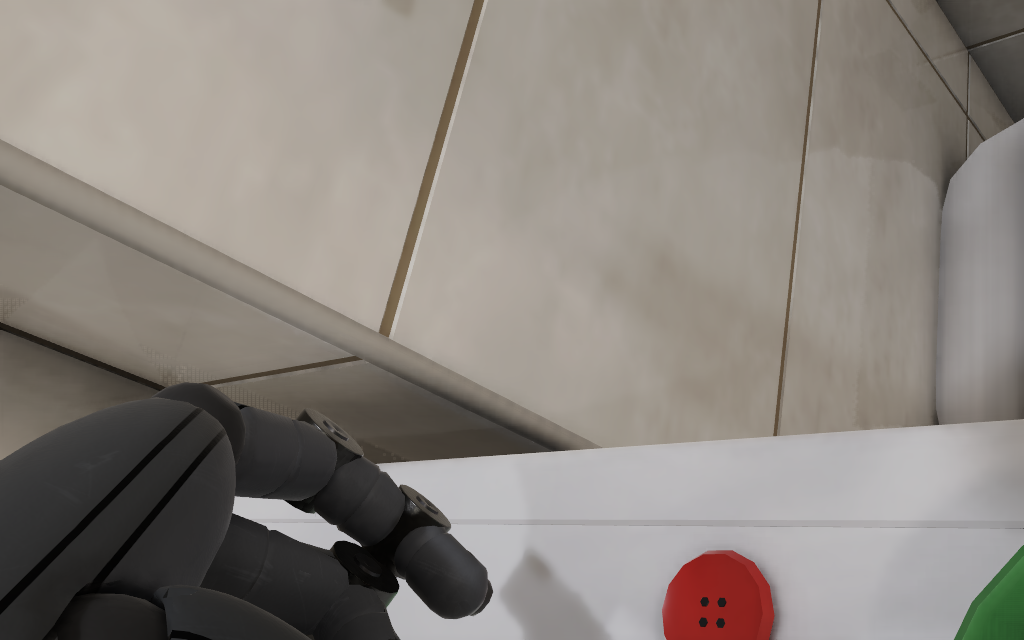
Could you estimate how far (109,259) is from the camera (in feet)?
0.879

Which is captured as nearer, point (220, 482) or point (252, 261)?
point (220, 482)

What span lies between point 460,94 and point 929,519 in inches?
9.36

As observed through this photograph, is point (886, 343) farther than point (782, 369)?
Yes

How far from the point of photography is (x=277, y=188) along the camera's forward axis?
280 mm

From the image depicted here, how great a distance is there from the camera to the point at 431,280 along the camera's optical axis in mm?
319

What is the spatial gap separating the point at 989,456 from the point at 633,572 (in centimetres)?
7.8

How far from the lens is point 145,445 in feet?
0.315

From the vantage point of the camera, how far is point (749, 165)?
0.489 metres

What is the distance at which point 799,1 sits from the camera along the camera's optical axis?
56.0 cm

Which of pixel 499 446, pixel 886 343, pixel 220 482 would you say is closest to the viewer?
pixel 220 482

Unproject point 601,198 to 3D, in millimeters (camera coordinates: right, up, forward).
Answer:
(39, 53, 394)

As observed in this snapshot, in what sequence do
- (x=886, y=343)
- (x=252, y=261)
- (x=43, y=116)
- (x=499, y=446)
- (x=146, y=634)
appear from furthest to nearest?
1. (x=886, y=343)
2. (x=499, y=446)
3. (x=252, y=261)
4. (x=43, y=116)
5. (x=146, y=634)

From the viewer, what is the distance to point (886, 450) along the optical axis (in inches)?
6.76

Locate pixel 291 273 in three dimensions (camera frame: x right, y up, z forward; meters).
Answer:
(-0.069, 0.015, 0.280)

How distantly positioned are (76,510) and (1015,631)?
9.7cm

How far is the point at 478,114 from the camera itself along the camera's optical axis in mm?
347

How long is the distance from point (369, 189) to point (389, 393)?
0.261 ft

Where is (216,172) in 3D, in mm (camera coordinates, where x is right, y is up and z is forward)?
(-88, 44, 266)

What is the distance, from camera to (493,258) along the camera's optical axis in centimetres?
34.2

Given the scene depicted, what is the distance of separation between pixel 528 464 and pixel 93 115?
15.1 cm

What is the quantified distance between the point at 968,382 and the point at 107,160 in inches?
22.59

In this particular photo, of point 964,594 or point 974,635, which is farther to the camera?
point 964,594
